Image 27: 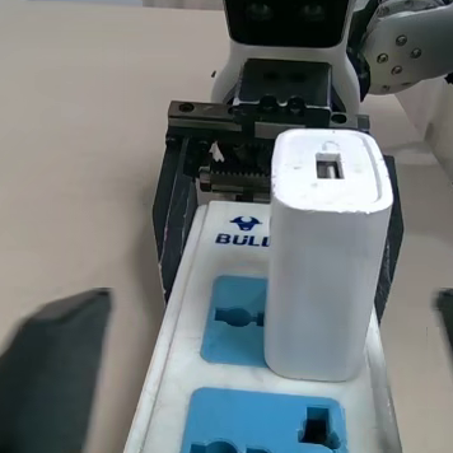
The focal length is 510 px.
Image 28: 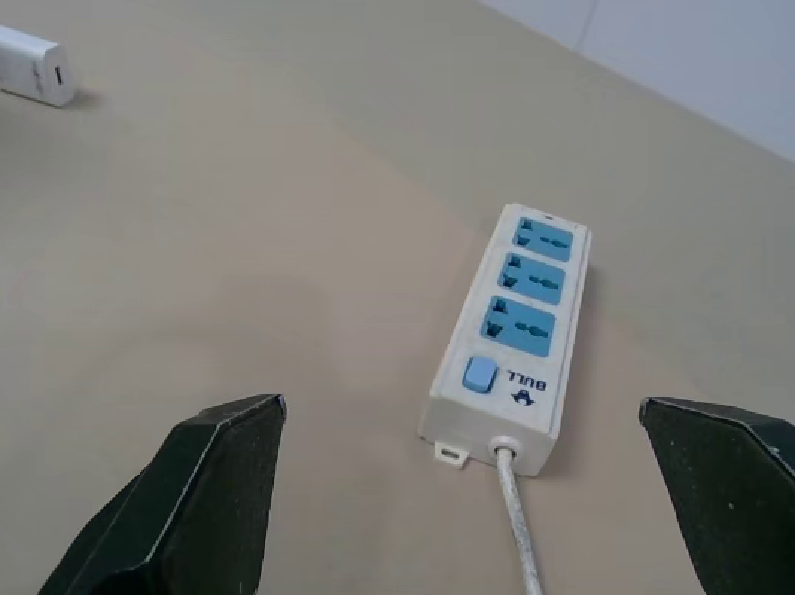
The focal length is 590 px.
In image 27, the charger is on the right.
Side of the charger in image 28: left.
